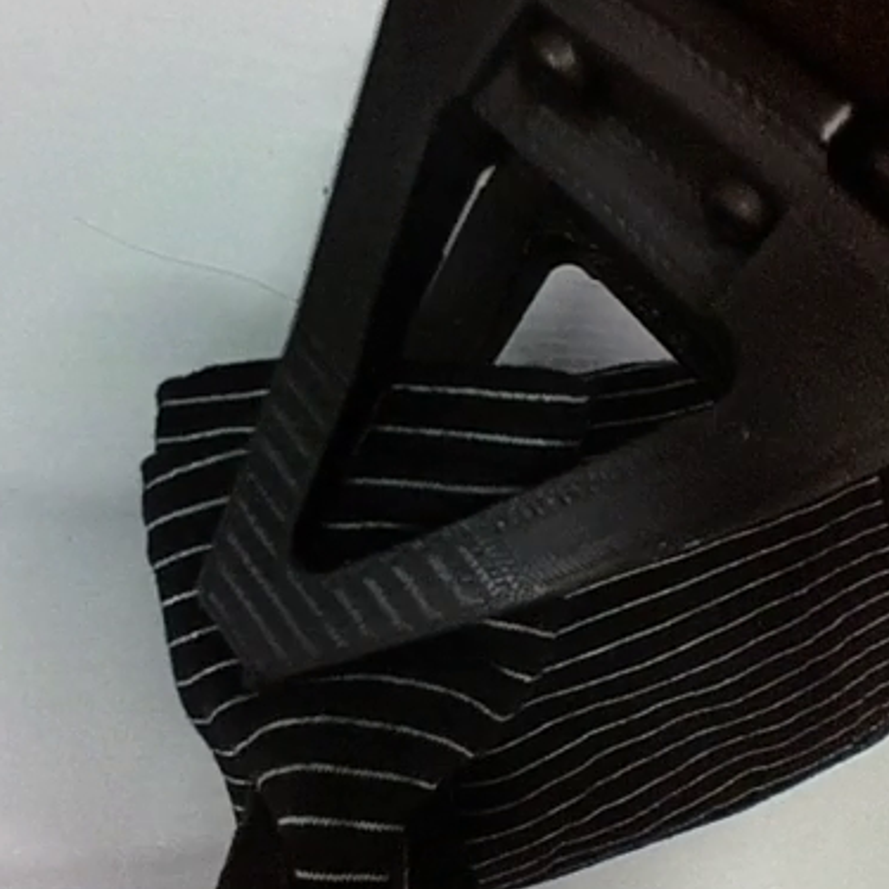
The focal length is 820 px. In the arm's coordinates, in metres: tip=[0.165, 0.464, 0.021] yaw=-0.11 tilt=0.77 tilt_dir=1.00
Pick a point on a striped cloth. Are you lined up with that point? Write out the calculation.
Striped cloth: at (586, 726)
Spot straight below the gripper: (270, 764)
Offset right in the picture ≈ 0.051 m
Offset up in the picture ≈ 0.003 m
Picture right, in the arm's axes = (cos(yaw), sin(yaw)) = (cos(-0.11), sin(-0.11)) = (0.994, -0.110)
Picture up, in the arm's axes = (-sin(yaw), cos(yaw)) = (0.110, 0.994)
Move = offset right · picture right + offset up · picture up = 0.051 · (0.994, -0.110) + 0.003 · (0.110, 0.994) = (0.051, -0.003) m
Goal = tip + move = (0.165, 0.464) + (0.051, -0.003) = (0.216, 0.461) m
Length of the move = √(0.051² + (-0.003)²) = 0.051 m
Lined up (within 0.02 m)? 0.051 ≥ 0.02, so no
